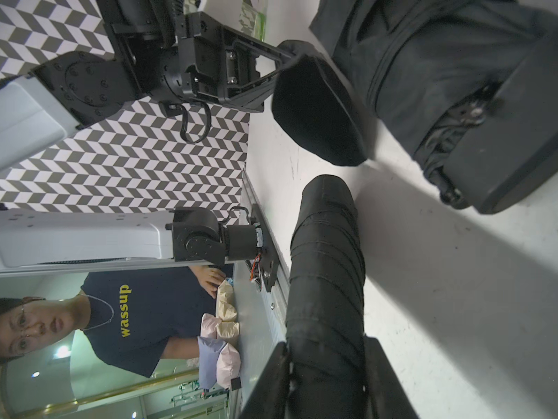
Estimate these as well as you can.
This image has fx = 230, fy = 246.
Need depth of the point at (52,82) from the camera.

10.9 inches from the camera.

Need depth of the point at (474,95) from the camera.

2.8 inches from the camera.

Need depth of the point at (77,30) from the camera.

19.1 inches from the camera.

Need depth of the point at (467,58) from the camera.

2.9 inches from the camera.

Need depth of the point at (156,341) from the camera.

35.3 inches from the camera.

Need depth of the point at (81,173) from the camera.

23.6 inches from the camera.

